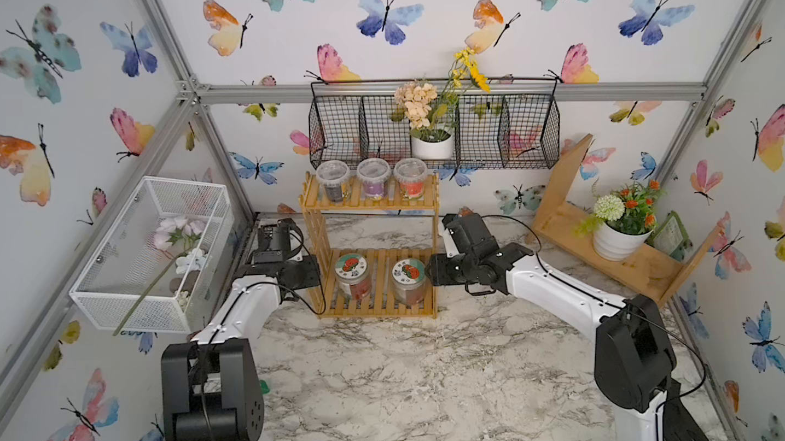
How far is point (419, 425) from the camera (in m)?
0.855
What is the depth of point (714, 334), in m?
0.989
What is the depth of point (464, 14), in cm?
85.8
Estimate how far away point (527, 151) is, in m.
1.116
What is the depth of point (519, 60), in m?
0.928
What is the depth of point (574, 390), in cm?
89.7
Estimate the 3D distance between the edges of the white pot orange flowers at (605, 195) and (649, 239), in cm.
14.0
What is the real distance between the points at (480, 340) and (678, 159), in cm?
71.0
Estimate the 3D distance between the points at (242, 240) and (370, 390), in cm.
64.3
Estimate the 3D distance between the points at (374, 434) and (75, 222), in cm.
65.7
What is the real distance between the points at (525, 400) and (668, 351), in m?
0.402
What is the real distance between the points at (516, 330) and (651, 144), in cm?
60.4
